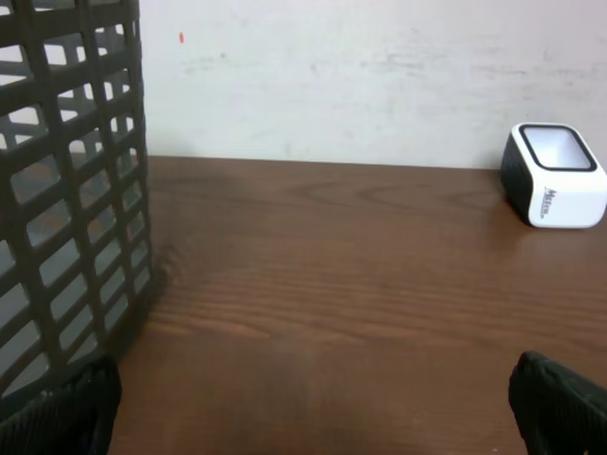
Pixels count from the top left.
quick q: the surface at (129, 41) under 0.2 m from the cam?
no

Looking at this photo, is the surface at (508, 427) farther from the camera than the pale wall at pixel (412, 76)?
no

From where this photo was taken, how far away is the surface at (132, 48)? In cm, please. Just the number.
24.3

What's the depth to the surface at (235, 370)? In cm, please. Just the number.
29.5

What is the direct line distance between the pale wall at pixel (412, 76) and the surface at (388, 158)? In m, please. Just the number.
0.118

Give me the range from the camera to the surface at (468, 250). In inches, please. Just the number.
16.7

